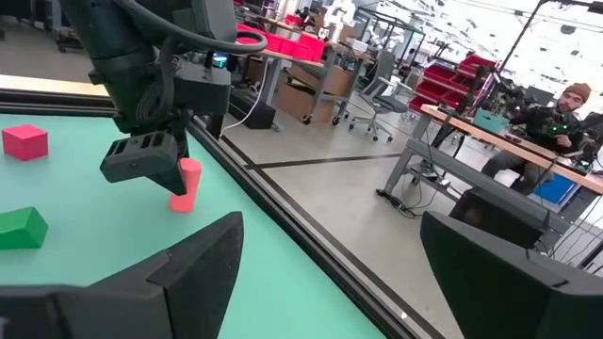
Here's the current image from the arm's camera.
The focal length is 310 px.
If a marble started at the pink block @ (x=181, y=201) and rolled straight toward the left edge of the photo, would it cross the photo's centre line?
No.

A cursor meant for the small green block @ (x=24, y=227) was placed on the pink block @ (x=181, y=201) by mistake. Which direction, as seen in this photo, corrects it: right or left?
Left.

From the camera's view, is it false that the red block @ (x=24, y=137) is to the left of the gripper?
No.

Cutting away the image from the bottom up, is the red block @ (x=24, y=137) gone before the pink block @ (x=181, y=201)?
No.

